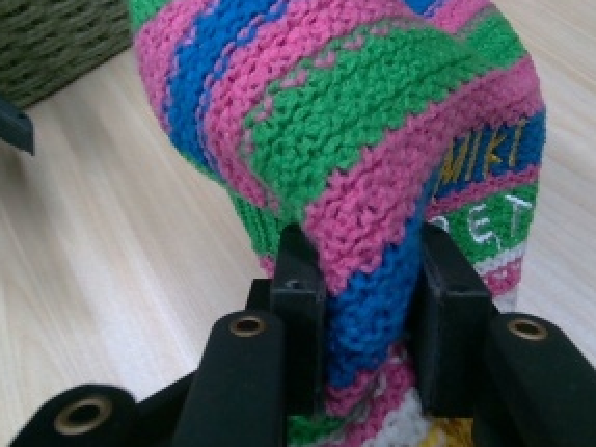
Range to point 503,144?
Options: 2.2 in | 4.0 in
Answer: 4.0 in
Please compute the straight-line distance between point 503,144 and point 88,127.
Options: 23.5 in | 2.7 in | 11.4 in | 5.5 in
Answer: 11.4 in
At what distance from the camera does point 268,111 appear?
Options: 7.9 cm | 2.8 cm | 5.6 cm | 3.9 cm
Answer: 7.9 cm
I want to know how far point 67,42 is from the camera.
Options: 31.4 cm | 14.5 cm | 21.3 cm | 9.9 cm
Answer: 31.4 cm
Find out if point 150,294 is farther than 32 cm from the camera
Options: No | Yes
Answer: No
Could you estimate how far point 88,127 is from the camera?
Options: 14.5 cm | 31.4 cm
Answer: 31.4 cm
